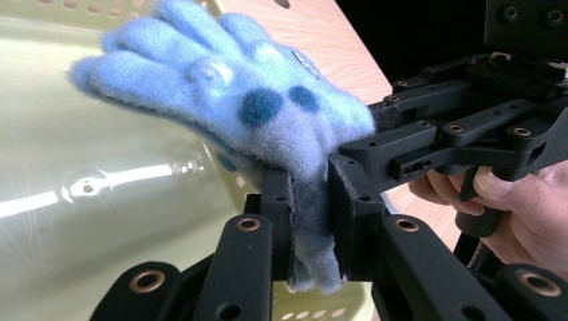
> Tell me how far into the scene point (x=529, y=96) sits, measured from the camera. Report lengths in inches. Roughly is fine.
5
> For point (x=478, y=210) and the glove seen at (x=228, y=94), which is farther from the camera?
point (x=478, y=210)
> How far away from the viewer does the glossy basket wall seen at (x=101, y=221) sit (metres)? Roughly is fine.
0.18
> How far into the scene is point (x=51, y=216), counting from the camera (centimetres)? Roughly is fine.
17
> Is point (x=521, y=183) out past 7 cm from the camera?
Yes
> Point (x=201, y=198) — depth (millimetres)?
232
